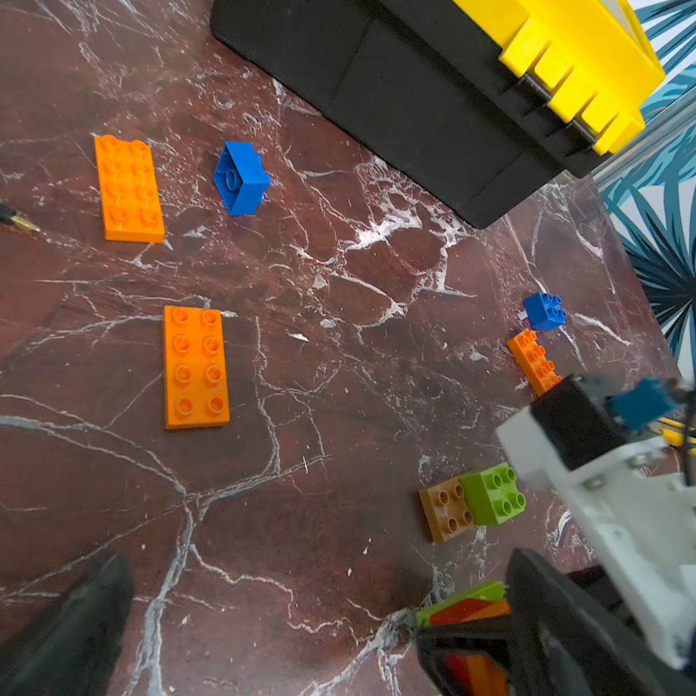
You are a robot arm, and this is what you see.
1. Seen in this image, does the gripper lie left or right of the lime green brick at column 495, row 501?
left
2. To place the lime green brick at column 495, row 501 at the small blue brick at column 243, row 180, would a person move it down or up in the picture?
up
3. Taking the lime green brick at column 495, row 501 as the fixed target, in which direction, right or left, must the small blue brick at column 243, row 180 travel within the frame?
right
